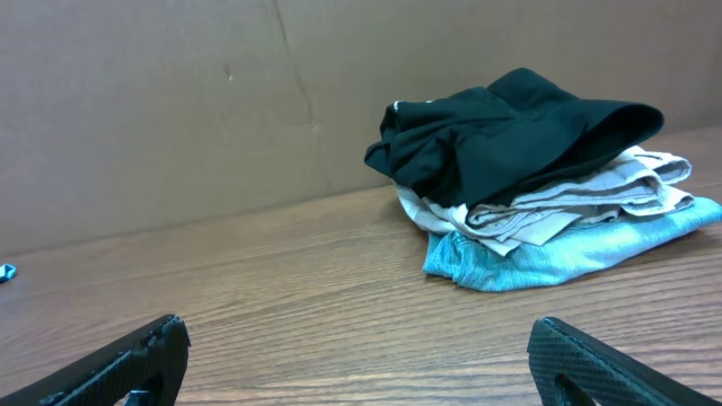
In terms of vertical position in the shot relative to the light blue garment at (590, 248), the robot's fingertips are further down.
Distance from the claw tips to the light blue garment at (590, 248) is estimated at 32.5 cm.
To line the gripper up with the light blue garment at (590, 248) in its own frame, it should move 21.5 cm right and 10.8 cm down.
